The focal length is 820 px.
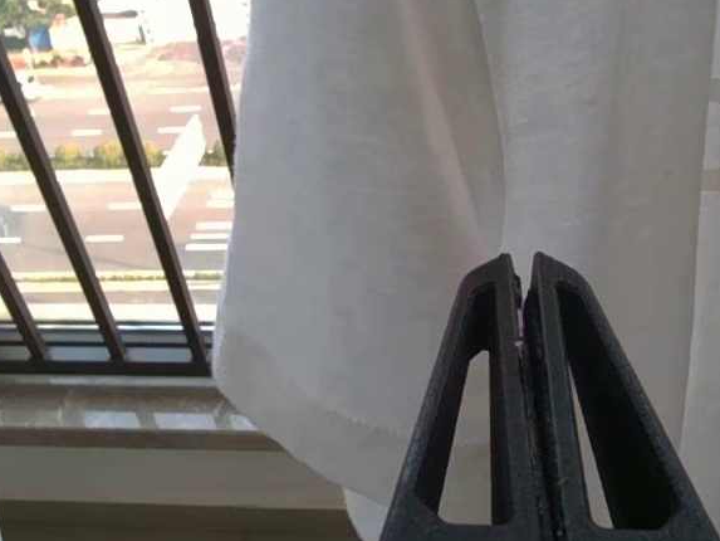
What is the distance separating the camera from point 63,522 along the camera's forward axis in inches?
55.47

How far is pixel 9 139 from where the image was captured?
1.159 meters

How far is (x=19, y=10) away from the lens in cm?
103.8

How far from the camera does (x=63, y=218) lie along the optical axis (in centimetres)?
119.3

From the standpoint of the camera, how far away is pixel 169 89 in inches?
41.91

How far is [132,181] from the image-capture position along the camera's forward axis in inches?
45.61

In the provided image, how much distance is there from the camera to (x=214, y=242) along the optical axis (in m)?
1.205

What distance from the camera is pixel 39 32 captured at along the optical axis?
3.444 feet

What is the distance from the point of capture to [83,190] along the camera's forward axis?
3.897 feet
